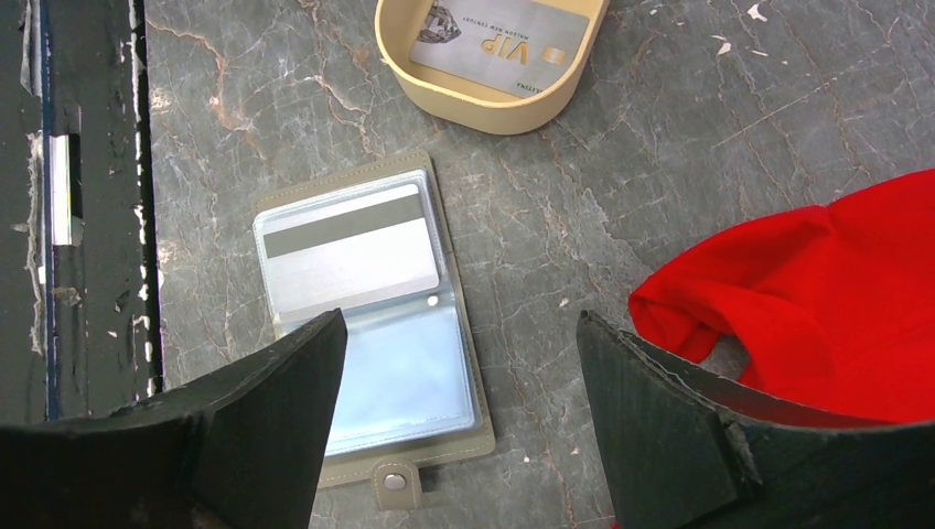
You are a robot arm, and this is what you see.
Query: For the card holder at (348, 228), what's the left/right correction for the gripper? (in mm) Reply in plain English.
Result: Laterally, the card holder at (348, 228) lies away from the gripper tips by 58 millimeters left.
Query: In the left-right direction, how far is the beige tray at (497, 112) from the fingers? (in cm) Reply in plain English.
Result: Taken left-right from the claw, the beige tray at (497, 112) is located 1.7 centimeters right.
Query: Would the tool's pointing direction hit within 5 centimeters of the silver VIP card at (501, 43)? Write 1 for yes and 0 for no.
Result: 1
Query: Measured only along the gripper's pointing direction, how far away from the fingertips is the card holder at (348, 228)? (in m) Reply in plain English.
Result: Along the gripper's pointing direction, the card holder at (348, 228) lies ahead of the fingertips by 0.087 meters.
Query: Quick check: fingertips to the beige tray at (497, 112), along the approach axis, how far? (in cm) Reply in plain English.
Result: For the fingertips to be even with the beige tray at (497, 112), the arm must advance 11.2 centimeters.
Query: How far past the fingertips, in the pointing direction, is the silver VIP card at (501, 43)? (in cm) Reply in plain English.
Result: Counting only the direction the gripper points, the silver VIP card at (501, 43) is ahead of the jaw tips by 17.4 centimeters.
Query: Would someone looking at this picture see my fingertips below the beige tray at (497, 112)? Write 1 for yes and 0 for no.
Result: 1.
